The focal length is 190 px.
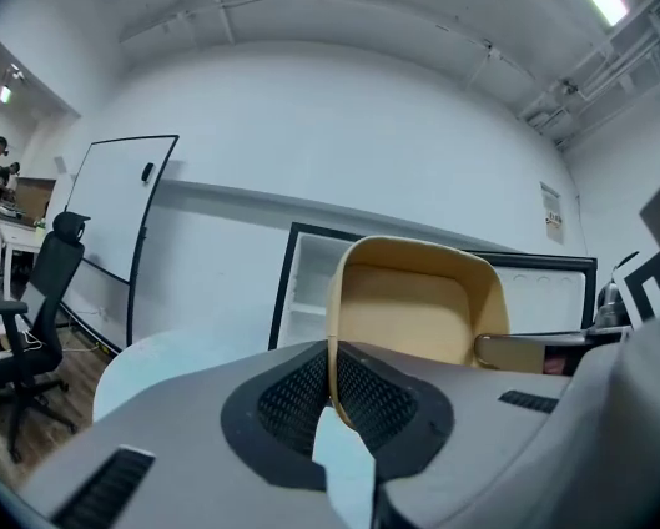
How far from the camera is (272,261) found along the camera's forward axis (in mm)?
1081

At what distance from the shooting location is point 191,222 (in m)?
1.07

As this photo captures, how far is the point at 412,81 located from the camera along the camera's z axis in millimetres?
1064

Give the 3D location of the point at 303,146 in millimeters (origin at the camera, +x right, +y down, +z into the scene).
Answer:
(-160, -696, 982)

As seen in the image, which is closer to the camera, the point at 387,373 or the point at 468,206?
the point at 387,373

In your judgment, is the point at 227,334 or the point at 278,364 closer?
the point at 278,364

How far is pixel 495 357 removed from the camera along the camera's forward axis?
0.451ft

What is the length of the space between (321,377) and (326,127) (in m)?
1.28

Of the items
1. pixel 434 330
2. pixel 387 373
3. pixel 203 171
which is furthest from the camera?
pixel 203 171

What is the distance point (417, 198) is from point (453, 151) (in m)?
0.54

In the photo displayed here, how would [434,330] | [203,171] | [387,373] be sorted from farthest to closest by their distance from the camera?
[203,171] > [434,330] > [387,373]

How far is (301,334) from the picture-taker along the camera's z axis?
2.163 feet

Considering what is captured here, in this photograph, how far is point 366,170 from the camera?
3.263 ft

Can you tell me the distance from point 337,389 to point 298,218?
1065 mm

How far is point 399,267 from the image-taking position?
0.502 feet

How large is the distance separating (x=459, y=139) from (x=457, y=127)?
4.62 inches

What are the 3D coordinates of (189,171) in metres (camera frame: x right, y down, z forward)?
(-0.890, -0.559, 0.936)

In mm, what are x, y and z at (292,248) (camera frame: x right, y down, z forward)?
(-92, -38, 455)

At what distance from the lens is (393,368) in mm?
73

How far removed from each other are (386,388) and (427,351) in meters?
0.11

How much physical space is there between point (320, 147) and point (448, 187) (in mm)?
851

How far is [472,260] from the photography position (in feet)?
0.48

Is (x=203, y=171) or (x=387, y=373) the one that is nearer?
(x=387, y=373)
